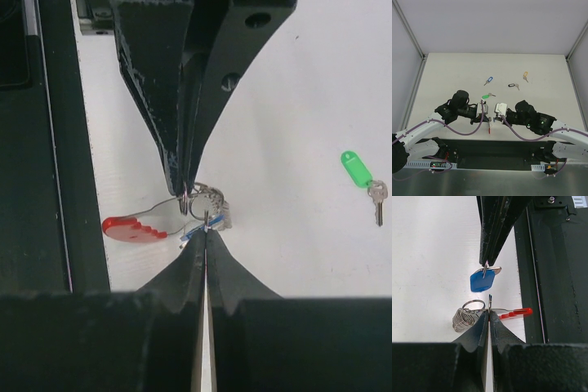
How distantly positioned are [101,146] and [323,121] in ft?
0.846

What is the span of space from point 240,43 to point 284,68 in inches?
12.46

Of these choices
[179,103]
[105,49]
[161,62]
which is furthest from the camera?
[105,49]

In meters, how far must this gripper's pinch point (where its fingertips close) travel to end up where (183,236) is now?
0.171

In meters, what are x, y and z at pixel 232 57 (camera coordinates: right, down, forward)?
(0.013, -0.050, 0.114)

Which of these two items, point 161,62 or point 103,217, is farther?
point 103,217

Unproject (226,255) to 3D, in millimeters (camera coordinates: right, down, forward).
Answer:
(10, 21, 110)

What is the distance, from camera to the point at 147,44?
10.2 centimetres

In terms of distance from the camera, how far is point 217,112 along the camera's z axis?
14.0 cm

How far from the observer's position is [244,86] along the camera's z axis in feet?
1.231

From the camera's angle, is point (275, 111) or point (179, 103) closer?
point (179, 103)

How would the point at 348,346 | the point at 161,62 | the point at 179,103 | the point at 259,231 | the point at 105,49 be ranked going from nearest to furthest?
1. the point at 348,346
2. the point at 161,62
3. the point at 179,103
4. the point at 259,231
5. the point at 105,49

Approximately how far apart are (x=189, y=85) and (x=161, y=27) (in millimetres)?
33

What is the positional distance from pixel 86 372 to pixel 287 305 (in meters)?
0.020

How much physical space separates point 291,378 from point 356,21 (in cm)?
51.8

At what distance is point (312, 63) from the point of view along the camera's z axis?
398 millimetres

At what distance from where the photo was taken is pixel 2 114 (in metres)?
0.323

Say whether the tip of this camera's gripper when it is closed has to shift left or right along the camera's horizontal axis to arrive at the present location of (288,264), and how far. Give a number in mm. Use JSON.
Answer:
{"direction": "right", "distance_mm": 92}

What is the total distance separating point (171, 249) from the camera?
1.033 feet

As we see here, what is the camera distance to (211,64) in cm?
11.6

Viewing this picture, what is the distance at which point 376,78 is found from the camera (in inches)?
15.99

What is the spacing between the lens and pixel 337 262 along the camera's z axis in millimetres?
333

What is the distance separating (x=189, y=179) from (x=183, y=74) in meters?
0.063

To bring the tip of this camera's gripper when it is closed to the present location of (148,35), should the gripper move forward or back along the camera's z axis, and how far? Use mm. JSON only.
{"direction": "back", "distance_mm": 51}

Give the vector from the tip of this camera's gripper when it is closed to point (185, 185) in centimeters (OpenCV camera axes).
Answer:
(-1.0, -2.5, 2.7)

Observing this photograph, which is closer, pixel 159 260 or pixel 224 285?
pixel 224 285

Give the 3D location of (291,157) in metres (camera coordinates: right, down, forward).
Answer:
(0.109, -0.043, 0.359)
